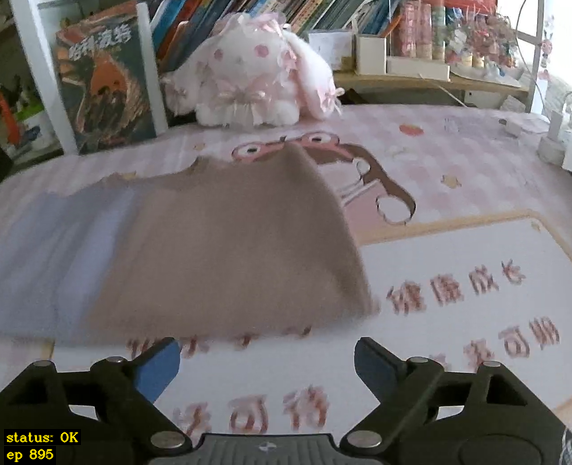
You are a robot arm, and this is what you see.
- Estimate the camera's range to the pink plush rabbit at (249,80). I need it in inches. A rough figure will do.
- About 17 inches from the camera.
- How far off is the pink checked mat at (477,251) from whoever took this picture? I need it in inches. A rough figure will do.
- About 11 inches.
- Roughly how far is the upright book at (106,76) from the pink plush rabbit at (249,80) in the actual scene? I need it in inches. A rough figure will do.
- I'd say 9 inches.
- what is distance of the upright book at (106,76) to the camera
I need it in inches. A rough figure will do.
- Its depth is about 17 inches.
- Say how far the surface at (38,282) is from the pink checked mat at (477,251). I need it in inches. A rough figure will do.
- ~17 inches
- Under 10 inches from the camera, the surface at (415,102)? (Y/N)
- N
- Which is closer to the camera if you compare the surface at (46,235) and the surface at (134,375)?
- I'd say the surface at (134,375).
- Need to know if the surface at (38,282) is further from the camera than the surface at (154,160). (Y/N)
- N
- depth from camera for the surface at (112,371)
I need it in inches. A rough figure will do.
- Maybe 3 inches.
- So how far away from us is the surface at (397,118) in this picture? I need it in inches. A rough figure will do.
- Looks like 19 inches.
